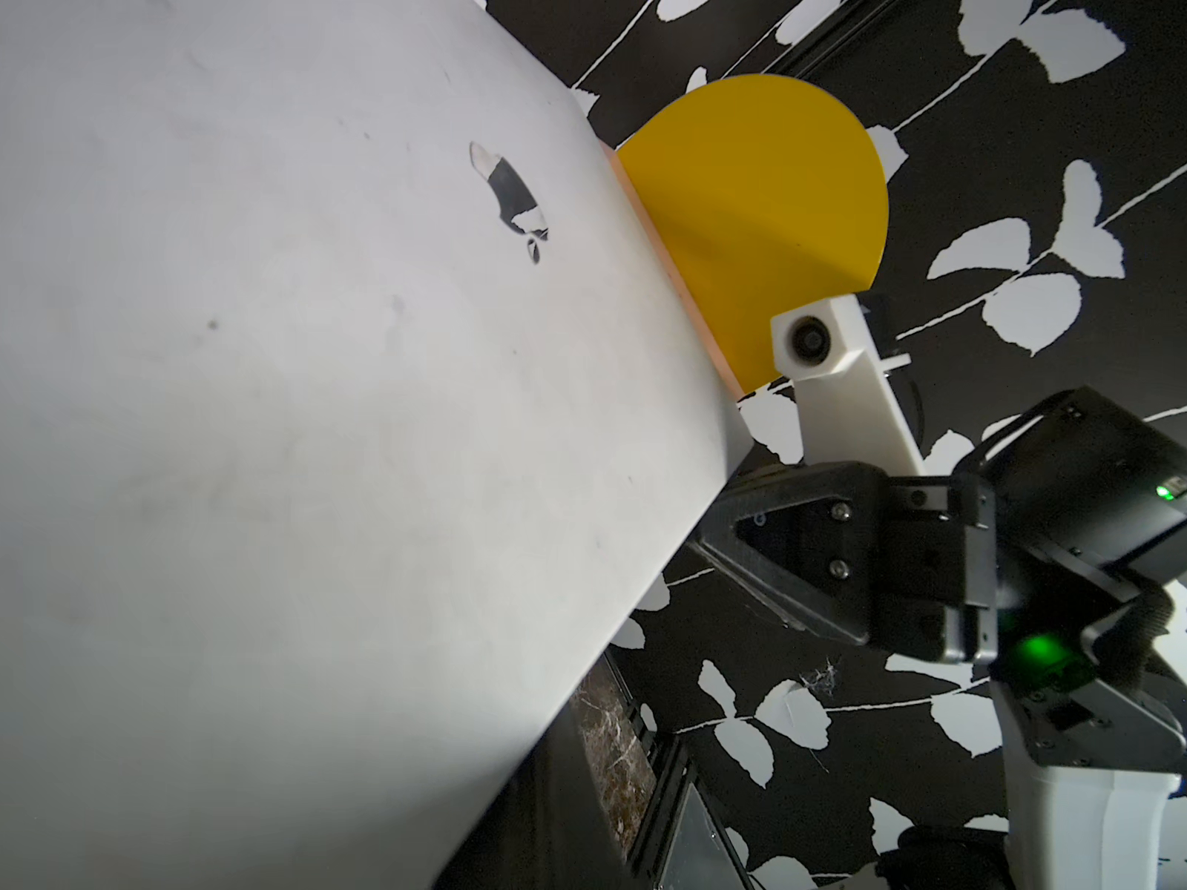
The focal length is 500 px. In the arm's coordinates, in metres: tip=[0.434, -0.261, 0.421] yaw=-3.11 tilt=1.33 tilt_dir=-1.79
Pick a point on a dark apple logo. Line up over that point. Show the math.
Dark apple logo: at (523, 217)
Going straight down, the gripper lands at: (533, 714)
Offset right in the image ≈ -0.029 m
Offset up in the image ≈ 0.112 m
Image right, in the arm's axes = (cos(yaw), sin(yaw)) = (cos(-3.11), sin(-3.11)) = (-1.000, -0.032)
Image up, in the arm's axes = (-sin(yaw), cos(yaw)) = (0.032, -1.000)
Move = offset right × image right + offset up × image up = -0.029 × (-1.000, -0.032) + 0.112 × (0.032, -1.000) = (0.033, -0.111) m
Target = tip + move = (0.434, -0.261) + (0.033, -0.111) = (0.467, -0.372) m
Distance to move = √(0.033² + (-0.111)²) = 0.116 m
Lined up to begin with (within 0.02 m)? 0.116 ≥ 0.02, so no
